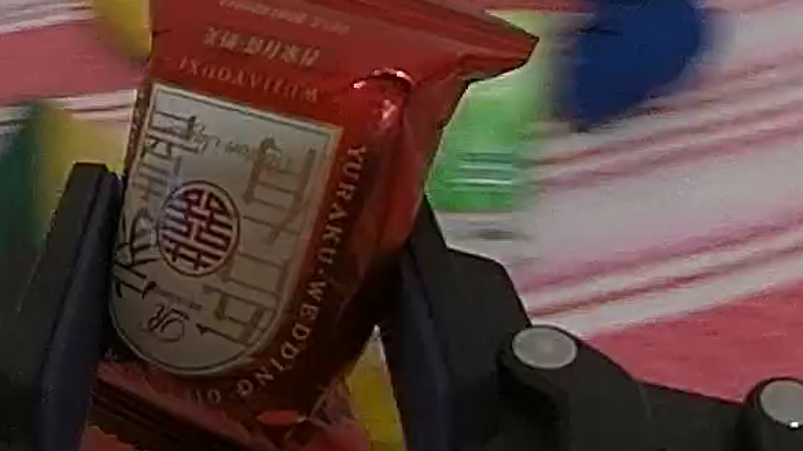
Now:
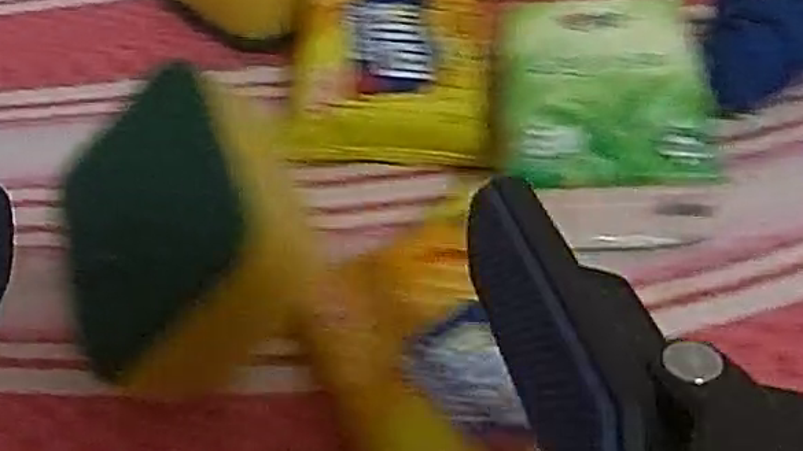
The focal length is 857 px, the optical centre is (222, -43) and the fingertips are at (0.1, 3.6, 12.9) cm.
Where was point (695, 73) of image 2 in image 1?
[532, 91]
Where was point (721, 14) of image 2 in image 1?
[594, 21]
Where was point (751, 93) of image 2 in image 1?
[607, 106]
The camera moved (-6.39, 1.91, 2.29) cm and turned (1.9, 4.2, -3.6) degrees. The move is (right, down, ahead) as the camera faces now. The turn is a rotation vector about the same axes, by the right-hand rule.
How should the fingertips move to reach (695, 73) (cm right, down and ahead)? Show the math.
In image 1: (532, 91)
Lens distortion: too large to triangulate
Depth: about 21.0 cm
Right of the camera: about 13.1 cm
Down from the camera: about 3.2 cm
Offset = (right, down, depth) - fingertips = (13.1, 3.2, 21.0) - (0.1, 3.6, 12.9) = (13.0, -0.4, 8.1) cm
Between the fingers? no
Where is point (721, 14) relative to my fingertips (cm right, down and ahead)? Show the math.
In image 1: (594, 21)
Lens distortion: too large to triangulate
Depth: about 24.0 cm
Right of the camera: about 16.0 cm
Down from the camera: about 1.8 cm
Offset = (right, down, depth) - fingertips = (16.0, 1.8, 24.0) - (0.1, 3.6, 12.9) = (15.9, -1.8, 11.1) cm
Between the fingers? no
